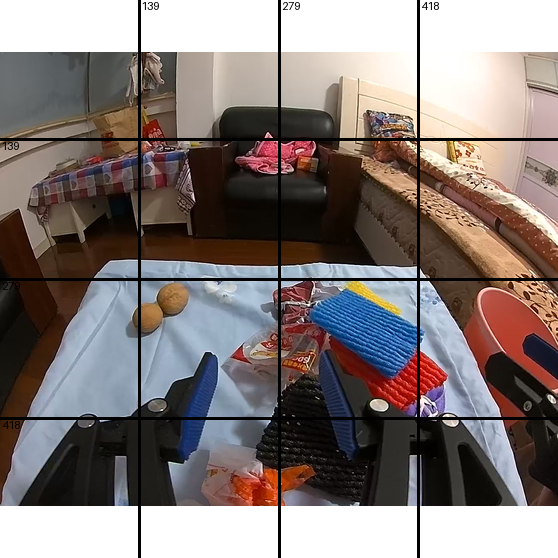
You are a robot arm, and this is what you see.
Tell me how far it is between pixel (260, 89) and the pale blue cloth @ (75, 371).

78.2 inches.

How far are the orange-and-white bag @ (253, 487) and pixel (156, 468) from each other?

4.3 inches.

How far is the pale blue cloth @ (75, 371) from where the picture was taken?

7.5 inches.

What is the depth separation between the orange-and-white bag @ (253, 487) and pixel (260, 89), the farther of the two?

53.7 inches.

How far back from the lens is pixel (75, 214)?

50.7 inches.

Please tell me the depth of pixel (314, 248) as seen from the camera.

55.2 inches.

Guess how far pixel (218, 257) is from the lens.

50.8 inches.

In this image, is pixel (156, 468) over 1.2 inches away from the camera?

Yes.

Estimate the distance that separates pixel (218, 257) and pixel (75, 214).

44.8 inches.

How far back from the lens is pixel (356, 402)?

3.1 inches.

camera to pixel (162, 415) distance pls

2.6 inches.

